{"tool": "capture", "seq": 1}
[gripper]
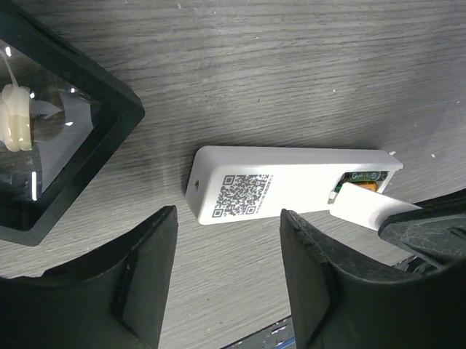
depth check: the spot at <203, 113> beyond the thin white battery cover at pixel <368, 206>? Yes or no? no
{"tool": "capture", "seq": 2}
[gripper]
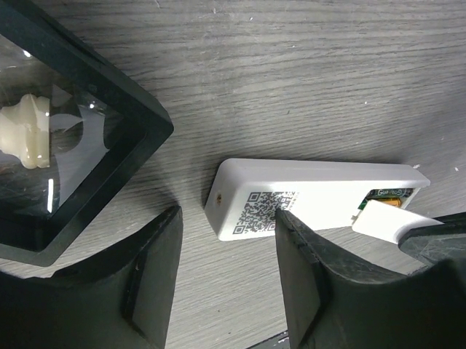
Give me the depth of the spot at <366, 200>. 0.182 m
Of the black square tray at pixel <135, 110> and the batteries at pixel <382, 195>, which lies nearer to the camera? the black square tray
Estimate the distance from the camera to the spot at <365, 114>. 0.167 m
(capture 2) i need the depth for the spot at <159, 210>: 0.145 m
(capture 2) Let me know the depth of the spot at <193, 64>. 0.110 m
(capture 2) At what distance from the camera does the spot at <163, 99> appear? 0.113 m
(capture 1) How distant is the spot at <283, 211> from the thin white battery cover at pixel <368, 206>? 0.073 m
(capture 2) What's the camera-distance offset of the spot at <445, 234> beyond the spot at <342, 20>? 0.046 m
